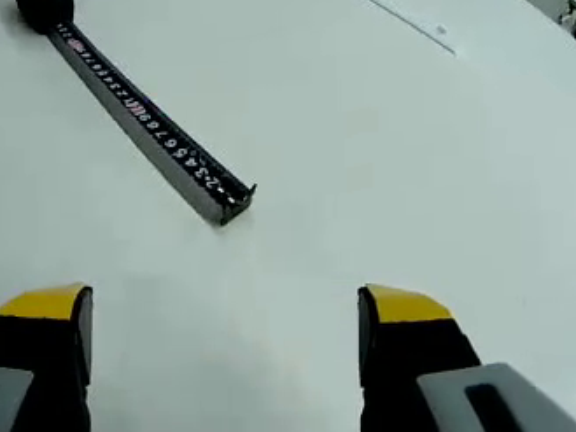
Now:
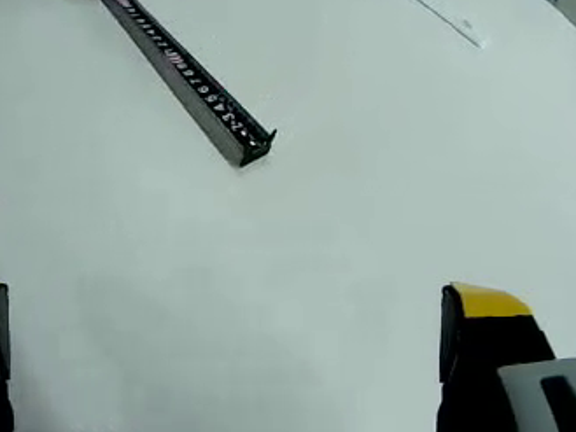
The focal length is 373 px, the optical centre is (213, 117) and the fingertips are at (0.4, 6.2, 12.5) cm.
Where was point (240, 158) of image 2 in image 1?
[219, 217]
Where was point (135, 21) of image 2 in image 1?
[91, 68]
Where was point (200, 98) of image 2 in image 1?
[168, 154]
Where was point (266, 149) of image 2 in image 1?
[247, 205]
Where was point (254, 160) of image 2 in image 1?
[234, 217]
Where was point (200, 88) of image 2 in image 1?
[167, 142]
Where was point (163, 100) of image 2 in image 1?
[128, 156]
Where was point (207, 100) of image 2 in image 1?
[176, 155]
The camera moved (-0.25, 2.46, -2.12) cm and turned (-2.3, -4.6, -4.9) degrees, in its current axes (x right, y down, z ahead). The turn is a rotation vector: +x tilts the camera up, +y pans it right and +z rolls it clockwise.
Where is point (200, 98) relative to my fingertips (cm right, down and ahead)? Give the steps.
Same point in image 1: (168, 154)
Lens distortion: small
With the camera's turn undone = (168, 154) rotated by (2.3, 4.6, 4.9) degrees = (196, 136)
Parallax in y = 136 − 98 = 38 px
Pixels from centre = 136 − 117 = 19 px
Depth = (focal length × move down − pixels from centre × move ahead) / parallax = (373 × 2.46 − 19 × (-2.12)) / 38 = (917.58 − (-40.28)) / 38 = 957.86 / 38 = 25.2 cm
Right of the camera = (x − centre x) × depth / focal length = (200 − 213) × 25.2 / 373 = -0.9 cm
Down from the camera = (y − centre y) × depth / focal length = (98 − 117) × 25.2 / 373 = -1.3 cm
Offset = (right, down, depth) − fingertips = (-0.9, -1.3, 25.2) − (0.4, 6.2, 12.5) = (-1.3, -7.5, 12.7) cm
Between the fingers? no
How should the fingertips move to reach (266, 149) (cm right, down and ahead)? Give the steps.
Same point in image 1: (247, 205)
Lens distortion: small
With the camera's turn undone = (247, 205) rotated by (2.3, 4.6, 4.9) degrees = (270, 194)
Parallax in y = 194 − 149 = 45 px
Pixels from centre = 194 − 117 = 77 px
Depth = (focal length × move down − pixels from centre × move ahead) / parallax = (373 × 2.46 − 77 × (-2.12)) / 45 = (917.58 − (-163.24)) / 45 = 1080.82 / 45 = 24.0 cm
Right of the camera = (x − centre x) × depth / focal length = (266 − 213) × 24.0 / 373 = 3.4 cm
Down from the camera = (y − centre y) × depth / focal length = (149 − 117) × 24.0 / 373 = 2.1 cm
Offset = (right, down, depth) − fingertips = (3.4, 2.1, 24.0) − (0.4, 6.2, 12.5) = (3.0, -4.1, 11.5) cm
Between the fingers? no
